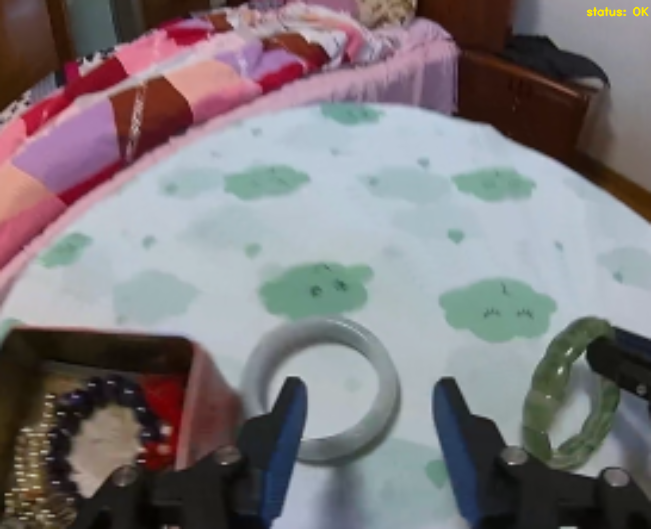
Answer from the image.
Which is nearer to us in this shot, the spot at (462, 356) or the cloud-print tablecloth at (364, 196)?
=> spot at (462, 356)
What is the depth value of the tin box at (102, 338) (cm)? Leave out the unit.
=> 14.7
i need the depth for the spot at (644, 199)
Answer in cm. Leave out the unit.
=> 112.0
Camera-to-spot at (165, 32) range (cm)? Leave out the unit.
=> 92.6
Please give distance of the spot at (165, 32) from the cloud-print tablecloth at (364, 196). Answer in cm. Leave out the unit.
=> 115.0
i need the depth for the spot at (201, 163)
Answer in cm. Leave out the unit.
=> 31.1
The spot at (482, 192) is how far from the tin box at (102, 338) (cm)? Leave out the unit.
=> 26.8
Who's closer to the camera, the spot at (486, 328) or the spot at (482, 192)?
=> spot at (486, 328)
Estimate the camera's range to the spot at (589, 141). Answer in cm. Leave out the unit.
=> 122.5
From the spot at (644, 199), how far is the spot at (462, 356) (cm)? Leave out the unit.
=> 169.8
